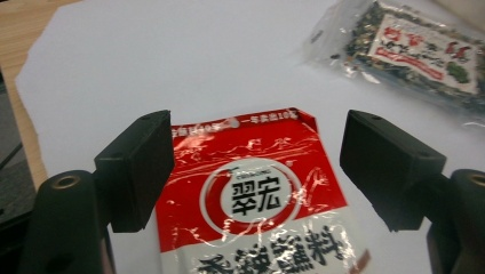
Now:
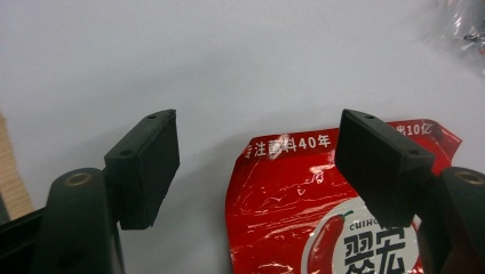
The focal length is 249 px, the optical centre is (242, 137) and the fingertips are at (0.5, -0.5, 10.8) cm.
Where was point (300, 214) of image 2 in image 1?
[198, 168]
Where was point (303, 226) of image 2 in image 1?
[200, 175]
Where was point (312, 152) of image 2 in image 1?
[212, 132]
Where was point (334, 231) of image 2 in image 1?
[223, 179]
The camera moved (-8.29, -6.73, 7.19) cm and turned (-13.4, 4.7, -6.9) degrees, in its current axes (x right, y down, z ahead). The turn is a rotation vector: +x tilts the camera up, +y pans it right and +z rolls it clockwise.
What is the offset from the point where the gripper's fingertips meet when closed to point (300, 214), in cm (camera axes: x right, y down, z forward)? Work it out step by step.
Match in image 1: (198, 168)
Lens distortion: small
Corrected for the turn = (198, 168) rotated by (13.4, -4.7, 6.9) degrees = (177, 103)
Shift in x = 177 − 300 = -123 px
Pixels from centre = 177 − 242 = -65 px
Depth = (focal length × move right − pixels from centre × move ahead) / shift = (249 × (-8.29) − (-65) × 7.19) / (-123) = (-2064.21 − (-467.35)) / (-123) = -1596.86 / (-123) = 13.0 cm
Right of the camera = (x − centre x) × depth / focal length = (300 − 242) × 13.0 / 249 = 3.0 cm
Down from the camera = (y − centre y) × depth / focal length = (214 − 137) × 13.0 / 249 = 4.0 cm
From the fingertips = (right, down, depth) − fingertips = (3.0, 4.0, 13.0) − (0.5, -0.5, 10.8) = (2.5, 4.5, 2.2) cm
Would closing now pinch that exact spot? no
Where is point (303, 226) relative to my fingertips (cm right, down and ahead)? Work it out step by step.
Match in image 1: (200, 175)
Lens distortion: small
Corrected for the turn = (200, 175) rotated by (13.4, -4.7, 6.9) degrees = (178, 110)
Shift in x = 178 − 303 = -125 px
Pixels from centre = 178 − 242 = -64 px
Depth = (focal length × move right − pixels from centre × move ahead) / shift = (249 × (-8.29) − (-64) × 7.19) / (-125) = (-2064.21 − (-460.16)) / (-125) = -1604.05 / (-125) = 12.8 cm
Right of the camera = (x − centre x) × depth / focal length = (303 − 242) × 12.8 / 249 = 3.1 cm
Down from the camera = (y − centre y) × depth / focal length = (226 − 137) × 12.8 / 249 = 4.6 cm
From the fingertips = (right, down, depth) − fingertips = (3.1, 4.6, 12.8) − (0.5, -0.5, 10.8) = (2.6, 5.1, 2.0) cm
Would closing now pinch that exact spot? no
